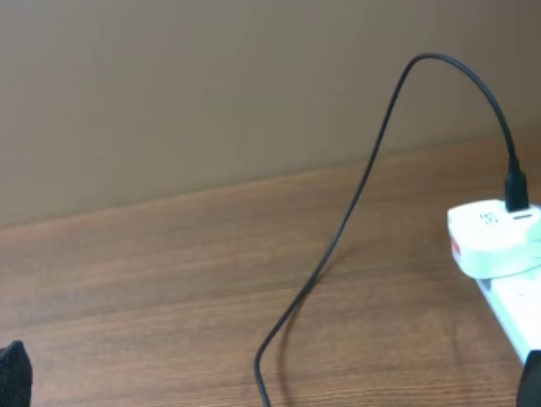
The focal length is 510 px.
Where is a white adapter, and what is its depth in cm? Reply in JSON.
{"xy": [504, 241], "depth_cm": 33.1}
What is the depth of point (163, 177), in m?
0.651
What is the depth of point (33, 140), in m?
0.637
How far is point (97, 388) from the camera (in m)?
0.370
